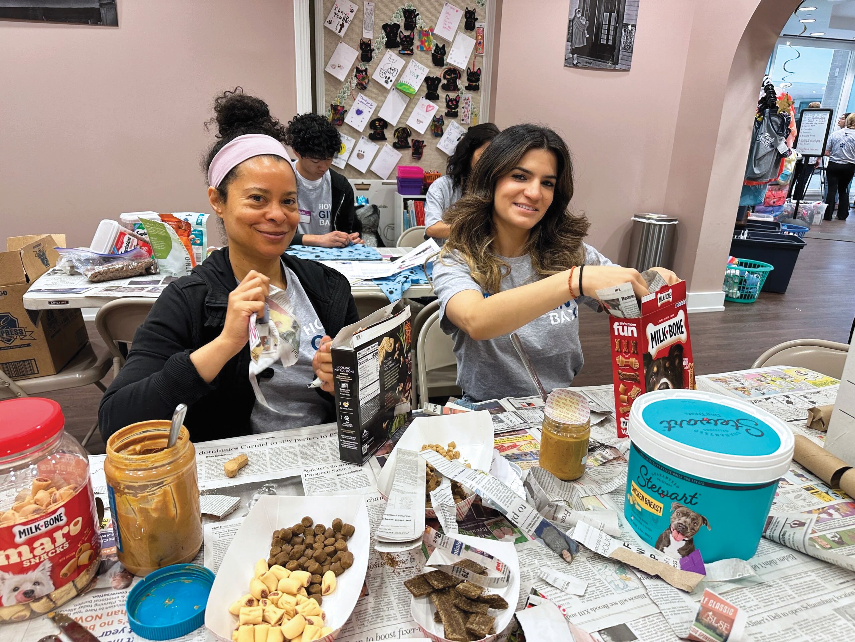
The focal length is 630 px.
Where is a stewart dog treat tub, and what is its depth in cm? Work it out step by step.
Location: (702, 471)
Opposite edges: (704, 559), (707, 393)
Apparent span = sqrt((707 - 704)**2 + (559 - 393)**2) = 166 px
Physical span ~ 18.8 cm
Depth = focal length * physical span / apparent span = 630 * 18.8 / 166 = 71.3 cm
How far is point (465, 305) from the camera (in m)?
1.128
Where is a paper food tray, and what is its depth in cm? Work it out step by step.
Location: (441, 434)
Opposite edges: (377, 477), (492, 429)
Apparent span = sqrt((492 - 377)**2 + (477 - 429)**2) = 125 px
Physical span ~ 17.6 cm
Depth = focal length * physical span / apparent span = 630 * 17.6 / 125 = 88.7 cm
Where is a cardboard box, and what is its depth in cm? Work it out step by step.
Location: (652, 349)
Opposite edges: (617, 435), (681, 281)
Apparent span = sqrt((681 - 617)**2 + (435 - 281)**2) = 167 px
Physical span ~ 23.2 cm
Depth = focal length * physical span / apparent span = 630 * 23.2 / 167 = 87.5 cm
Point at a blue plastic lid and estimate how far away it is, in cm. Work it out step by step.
Location: (711, 426)
Opposite edges: (643, 411), (780, 443)
Apparent span = sqrt((780 - 643)**2 + (443 - 411)**2) = 141 px
Physical span ~ 16.5 cm
Depth = focal length * physical span / apparent span = 630 * 16.5 / 141 = 73.7 cm
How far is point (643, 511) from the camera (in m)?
0.748
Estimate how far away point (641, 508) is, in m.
0.751
